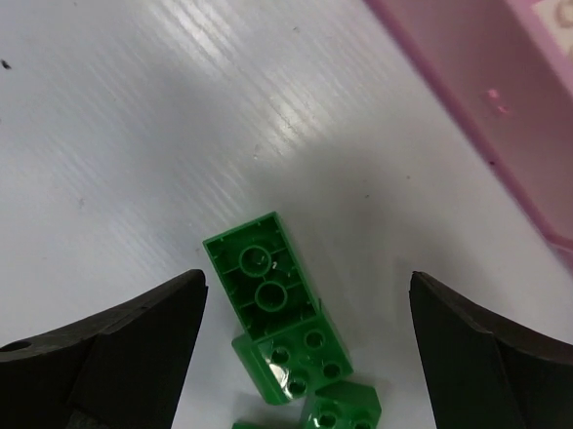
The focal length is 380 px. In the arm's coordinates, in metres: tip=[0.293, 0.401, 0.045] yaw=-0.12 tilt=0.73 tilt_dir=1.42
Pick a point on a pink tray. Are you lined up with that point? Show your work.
Pink tray: at (543, 124)
Where the gripper would land if lowered straight down: (306, 275)
Gap right in the image ≈ 0.073 m
Gap up in the image ≈ 0.056 m
Image right, in the arm's axes = (cos(yaw), sin(yaw)) = (cos(-0.12), sin(-0.12)) = (0.993, -0.120)
Image up, in the arm's axes = (-sin(yaw), cos(yaw)) = (0.120, 0.993)
Move = gap right · image right + gap up · image up = 0.073 · (0.993, -0.120) + 0.056 · (0.120, 0.993) = (0.079, 0.047) m
Target = tip + move = (0.293, 0.401) + (0.079, 0.047) = (0.372, 0.448) m
Distance to move = √(0.079² + 0.047²) = 0.092 m
Lined up (within 0.02 m)? 0.092 ≥ 0.02, so no
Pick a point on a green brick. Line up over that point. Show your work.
Green brick: at (342, 414)
Where the gripper would land if lowered straight down: (306, 275)
Gap right in the image ≈ 0.016 m
Gap up in the image ≈ -0.065 m
Image right, in the arm's axes = (cos(yaw), sin(yaw)) = (cos(-0.12), sin(-0.12)) = (0.993, -0.120)
Image up, in the arm's axes = (-sin(yaw), cos(yaw)) = (0.120, 0.993)
Move = gap right · image right + gap up · image up = 0.016 · (0.993, -0.120) + (-0.065) · (0.120, 0.993) = (0.008, -0.066) m
Target = tip + move = (0.293, 0.401) + (0.008, -0.066) = (0.301, 0.335) m
Distance to move = √(0.008² + (-0.066)²) = 0.066 m
Lined up already (within 0.02 m)? 0.066 ≥ 0.02, so no
